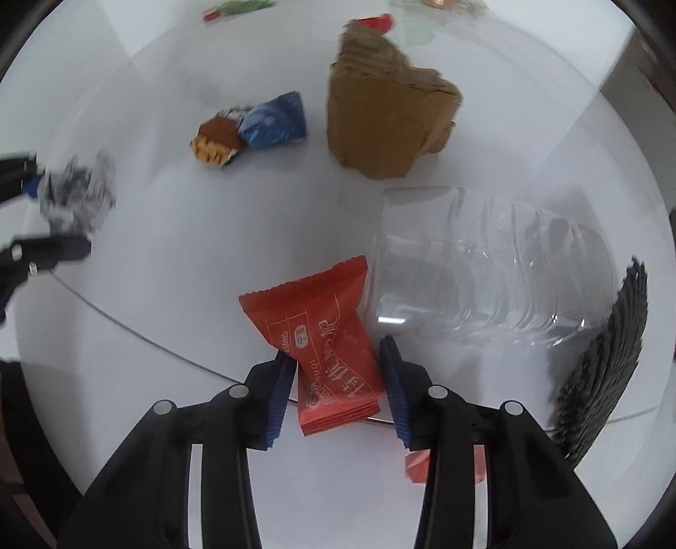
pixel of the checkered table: Not in this picture
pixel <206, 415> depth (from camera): 6.2 cm
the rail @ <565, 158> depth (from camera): Not in frame
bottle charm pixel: Bottle charm not visible
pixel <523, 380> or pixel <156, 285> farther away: Pixel <156, 285>
